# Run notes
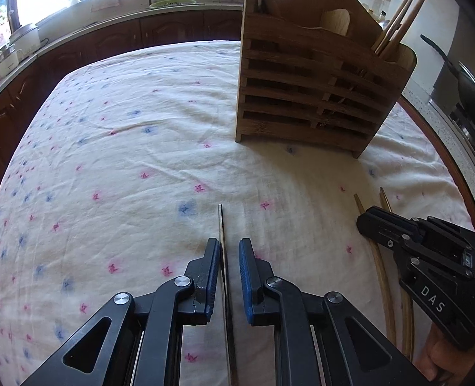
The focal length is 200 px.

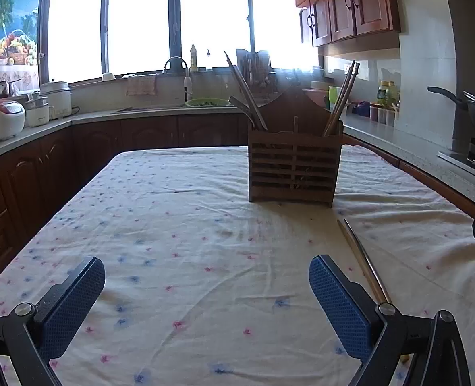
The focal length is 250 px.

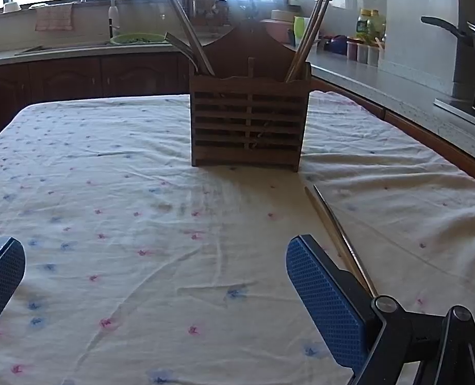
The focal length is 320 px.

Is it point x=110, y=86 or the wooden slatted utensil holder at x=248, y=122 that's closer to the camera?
The wooden slatted utensil holder at x=248, y=122.
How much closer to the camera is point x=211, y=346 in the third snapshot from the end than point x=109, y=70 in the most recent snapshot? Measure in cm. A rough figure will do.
116 cm.
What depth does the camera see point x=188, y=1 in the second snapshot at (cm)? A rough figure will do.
165 cm.
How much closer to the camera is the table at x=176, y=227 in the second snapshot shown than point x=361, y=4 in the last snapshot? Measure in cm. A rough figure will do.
98 cm.
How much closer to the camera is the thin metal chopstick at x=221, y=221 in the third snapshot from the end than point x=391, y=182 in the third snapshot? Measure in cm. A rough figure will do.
26 cm.
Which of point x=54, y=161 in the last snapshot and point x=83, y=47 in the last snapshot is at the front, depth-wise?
Point x=54, y=161 in the last snapshot.
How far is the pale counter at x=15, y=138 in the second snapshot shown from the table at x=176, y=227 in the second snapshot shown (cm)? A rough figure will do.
111 cm.
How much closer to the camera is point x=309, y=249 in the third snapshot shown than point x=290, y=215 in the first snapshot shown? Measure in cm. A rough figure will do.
3 cm.
